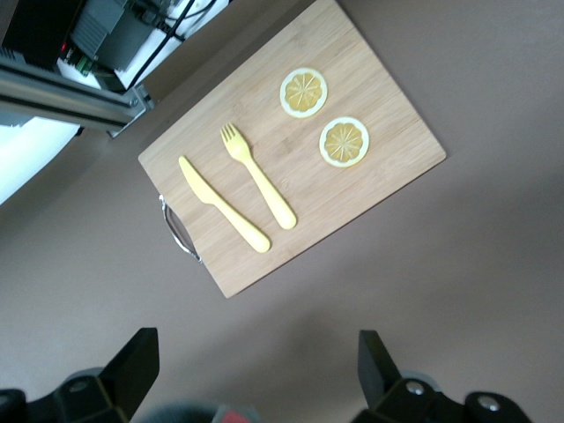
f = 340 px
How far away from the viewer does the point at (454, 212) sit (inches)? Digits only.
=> 15.6
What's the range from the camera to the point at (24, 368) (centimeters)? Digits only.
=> 59.0
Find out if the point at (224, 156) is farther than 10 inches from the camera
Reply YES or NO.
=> YES
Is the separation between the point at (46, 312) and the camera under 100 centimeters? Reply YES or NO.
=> YES
